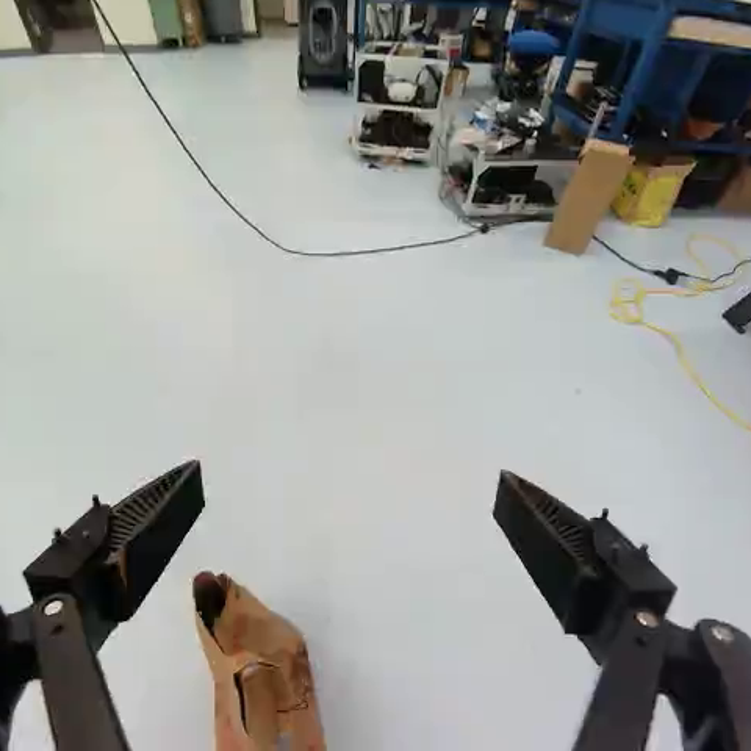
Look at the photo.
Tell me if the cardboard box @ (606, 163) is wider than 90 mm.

yes

